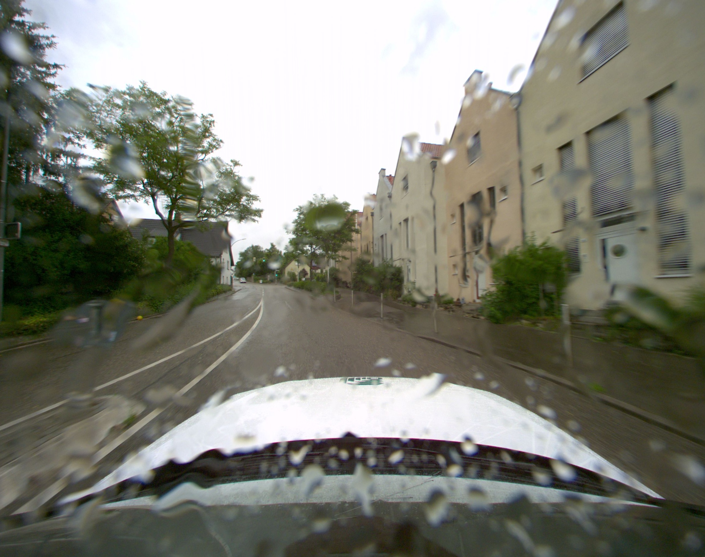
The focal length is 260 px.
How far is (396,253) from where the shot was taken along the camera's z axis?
18597mm

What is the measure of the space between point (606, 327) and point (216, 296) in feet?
82.0

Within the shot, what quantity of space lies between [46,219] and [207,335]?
10.5 m

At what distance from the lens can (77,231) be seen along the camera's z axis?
11.9 metres

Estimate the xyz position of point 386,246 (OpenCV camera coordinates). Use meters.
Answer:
(2.33, -2.40, 21.36)

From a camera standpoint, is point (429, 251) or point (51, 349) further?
point (429, 251)

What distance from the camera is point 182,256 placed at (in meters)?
26.3

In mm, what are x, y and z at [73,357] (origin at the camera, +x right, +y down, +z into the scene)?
(-6355, 1777, 5894)

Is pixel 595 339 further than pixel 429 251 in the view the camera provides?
No

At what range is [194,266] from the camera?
1053 inches

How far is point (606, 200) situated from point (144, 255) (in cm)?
2050

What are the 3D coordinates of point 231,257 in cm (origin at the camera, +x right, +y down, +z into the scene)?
(-1925, -289, 4046)

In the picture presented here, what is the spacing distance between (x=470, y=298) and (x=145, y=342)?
12234 millimetres

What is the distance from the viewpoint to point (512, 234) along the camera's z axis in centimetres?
985

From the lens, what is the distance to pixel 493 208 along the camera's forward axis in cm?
1105

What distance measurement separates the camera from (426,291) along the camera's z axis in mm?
14217

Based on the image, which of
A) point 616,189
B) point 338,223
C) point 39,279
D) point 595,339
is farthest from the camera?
point 338,223

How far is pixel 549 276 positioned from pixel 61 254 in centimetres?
1883

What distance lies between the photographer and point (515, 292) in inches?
304

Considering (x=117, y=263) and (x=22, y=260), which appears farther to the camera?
(x=117, y=263)

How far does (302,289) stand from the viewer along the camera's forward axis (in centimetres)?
2747

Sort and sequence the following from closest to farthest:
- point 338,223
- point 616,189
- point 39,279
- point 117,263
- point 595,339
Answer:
point 595,339, point 616,189, point 39,279, point 117,263, point 338,223

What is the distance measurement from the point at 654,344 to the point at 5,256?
18.7 metres
